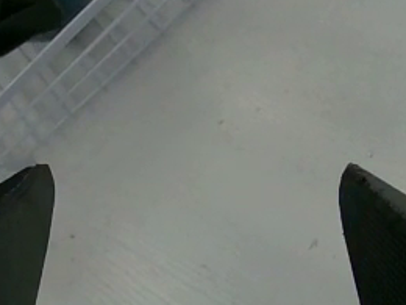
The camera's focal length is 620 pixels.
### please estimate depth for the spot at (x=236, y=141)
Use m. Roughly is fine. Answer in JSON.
{"result_m": 0.41}

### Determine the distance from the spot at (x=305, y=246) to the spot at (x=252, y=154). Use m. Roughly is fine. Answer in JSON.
{"result_m": 0.07}

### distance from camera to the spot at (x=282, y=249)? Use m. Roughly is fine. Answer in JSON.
{"result_m": 0.39}

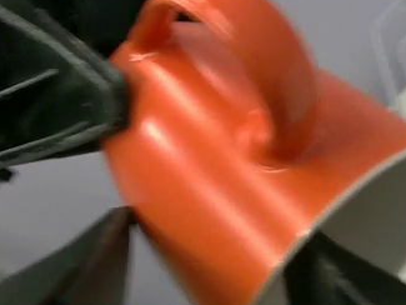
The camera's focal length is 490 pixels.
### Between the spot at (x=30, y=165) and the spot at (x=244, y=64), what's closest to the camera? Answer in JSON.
{"result": "spot at (x=244, y=64)"}

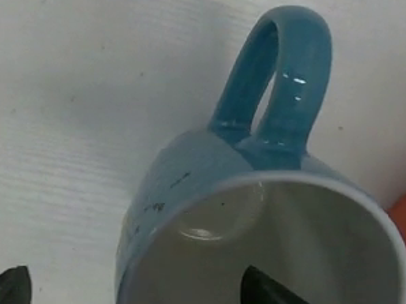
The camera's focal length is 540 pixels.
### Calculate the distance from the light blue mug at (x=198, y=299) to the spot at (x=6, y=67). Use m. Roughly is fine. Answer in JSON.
{"result_m": 0.12}

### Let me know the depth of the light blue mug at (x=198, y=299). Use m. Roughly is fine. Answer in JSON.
{"result_m": 0.20}

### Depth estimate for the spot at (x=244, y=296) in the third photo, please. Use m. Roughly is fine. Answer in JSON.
{"result_m": 0.14}

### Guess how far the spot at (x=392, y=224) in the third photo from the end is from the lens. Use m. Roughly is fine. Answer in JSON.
{"result_m": 0.11}

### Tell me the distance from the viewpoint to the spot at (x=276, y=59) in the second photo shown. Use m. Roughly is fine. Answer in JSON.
{"result_m": 0.09}

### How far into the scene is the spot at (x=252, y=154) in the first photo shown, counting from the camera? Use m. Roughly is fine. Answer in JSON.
{"result_m": 0.41}

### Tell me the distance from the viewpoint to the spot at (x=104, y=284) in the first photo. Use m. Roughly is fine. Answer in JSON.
{"result_m": 0.43}

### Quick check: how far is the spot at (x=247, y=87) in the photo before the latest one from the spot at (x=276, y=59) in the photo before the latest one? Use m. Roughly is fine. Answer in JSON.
{"result_m": 0.03}

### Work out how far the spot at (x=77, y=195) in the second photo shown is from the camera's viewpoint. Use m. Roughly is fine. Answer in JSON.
{"result_m": 0.71}

